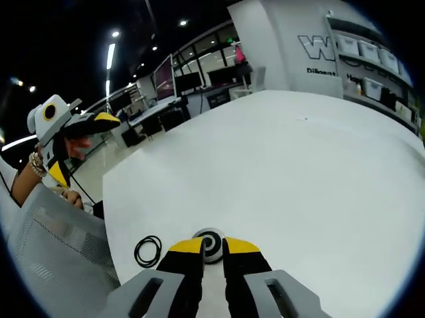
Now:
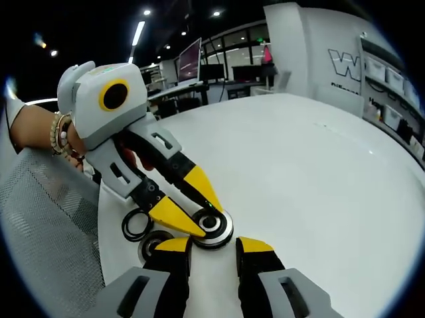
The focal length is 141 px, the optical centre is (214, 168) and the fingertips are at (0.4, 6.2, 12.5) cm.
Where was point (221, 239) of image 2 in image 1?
[217, 257]
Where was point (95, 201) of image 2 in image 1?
[102, 234]
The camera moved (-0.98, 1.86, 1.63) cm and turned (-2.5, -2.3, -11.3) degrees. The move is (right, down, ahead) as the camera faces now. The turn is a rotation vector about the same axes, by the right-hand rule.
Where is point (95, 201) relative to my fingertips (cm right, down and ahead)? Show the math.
Same point in image 1: (102, 234)
Lens distortion: too large to triangulate
Depth by eye ≈ 20.0 cm
Right of the camera ≈ -23.5 cm
Down from the camera ≈ 6.4 cm
Offset = (right, down, depth) − fingertips = (-23.5, 6.4, 20.0) − (0.4, 6.2, 12.5) = (-23.9, 0.2, 7.5) cm
If I closed now, would that point be between the fingertips? no
